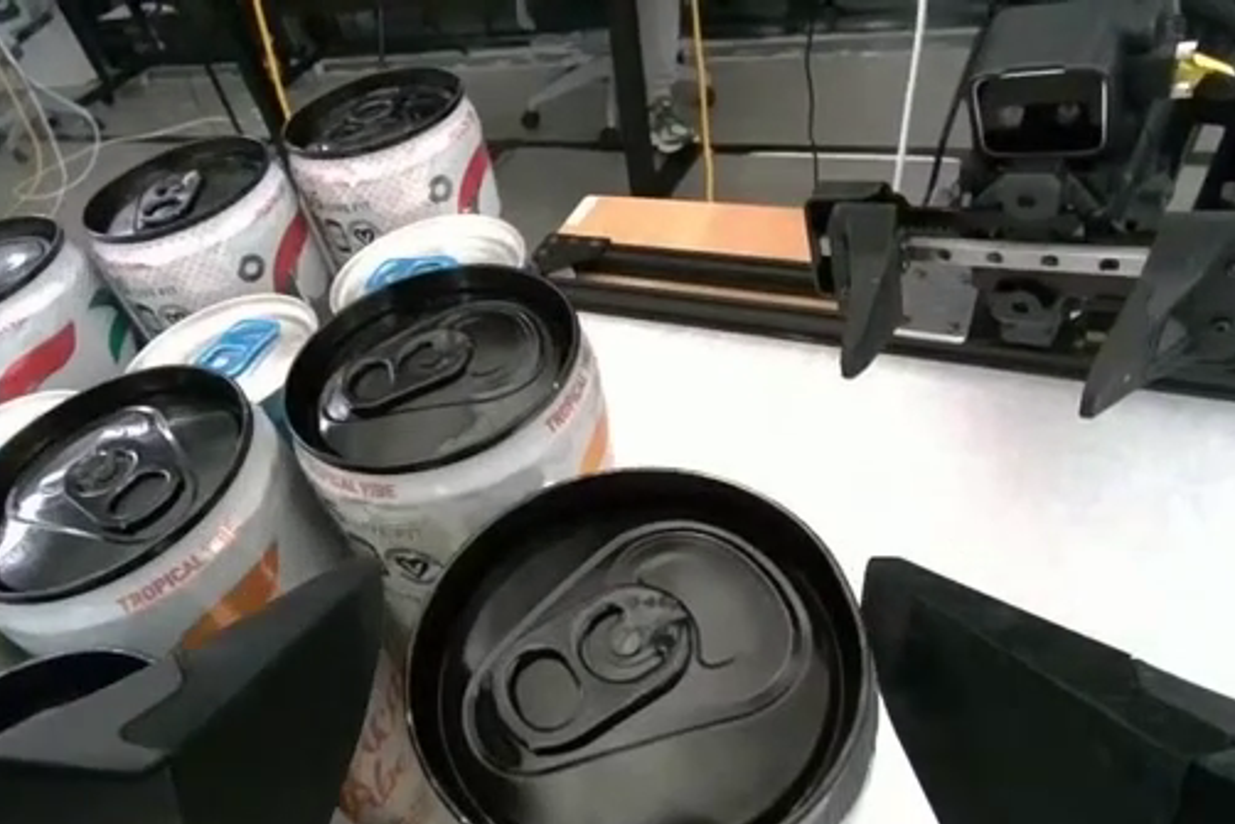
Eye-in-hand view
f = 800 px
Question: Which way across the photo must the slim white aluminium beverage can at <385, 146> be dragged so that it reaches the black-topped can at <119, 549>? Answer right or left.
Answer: left

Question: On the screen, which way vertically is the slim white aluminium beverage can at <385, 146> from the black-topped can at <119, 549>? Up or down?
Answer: up

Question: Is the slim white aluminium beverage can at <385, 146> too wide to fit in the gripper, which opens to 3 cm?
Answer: yes

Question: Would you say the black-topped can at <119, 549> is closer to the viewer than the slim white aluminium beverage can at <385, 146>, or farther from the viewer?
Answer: closer

